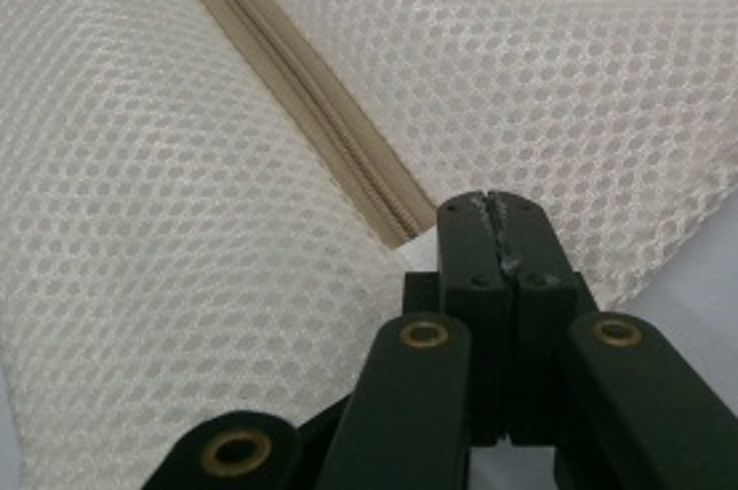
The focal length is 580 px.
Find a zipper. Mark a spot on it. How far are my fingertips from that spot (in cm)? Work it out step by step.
Where the fingertips would meet: at (497, 270), depth ≈ 11.2 cm
Zipper: at (275, 54), depth ≈ 14.1 cm
Ahead = object depth − fingertip depth = 14.1 − 11.2 = 2.9 cm
Right of the fingertips ≈ -5.2 cm
Down from the fingertips ≈ -5.1 cm
Total distance = √(ahead² + right² + down²) = √(2.9² + (-5.2)² + (-5.1)²) = 7.8 cm
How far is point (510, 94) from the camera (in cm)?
11.1
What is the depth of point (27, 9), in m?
0.150
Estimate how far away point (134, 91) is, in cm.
12.5
